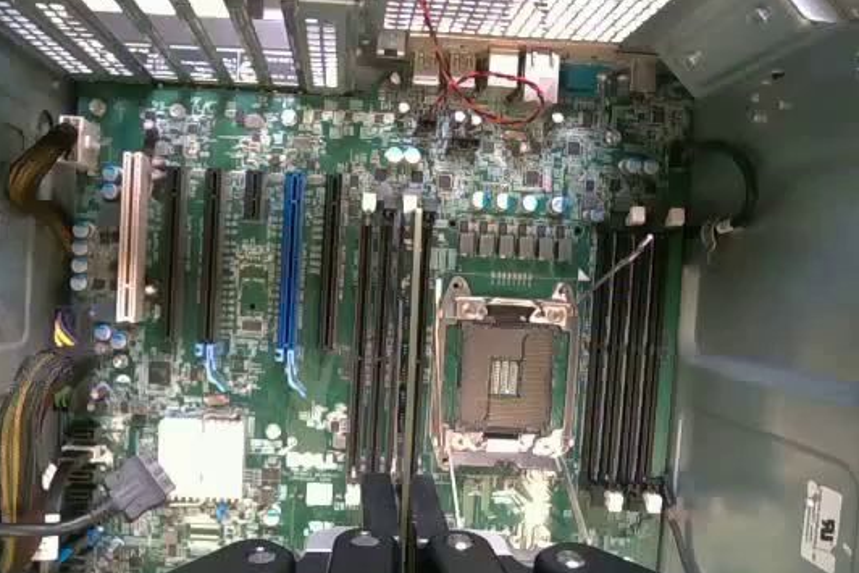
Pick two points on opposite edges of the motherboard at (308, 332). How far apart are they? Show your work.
Physical size ≈ 30.5 cm
Endpoints: (94, 342), (674, 316)
Apparent size = √((674 − 94)² + (342 − 316)²) = 581 px
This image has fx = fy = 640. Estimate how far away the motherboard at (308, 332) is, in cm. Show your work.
Distance from the camera = focal length × physical size / apparent size = 640 × 30.5 / 581 = 33.6 cm
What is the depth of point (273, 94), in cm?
32.8
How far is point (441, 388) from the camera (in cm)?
33.5
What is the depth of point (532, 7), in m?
0.259
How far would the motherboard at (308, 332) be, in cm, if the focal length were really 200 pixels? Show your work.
Distance from the camera = focal length × physical size / apparent size = 200 × 30.5 / 581 = 10.5 cm
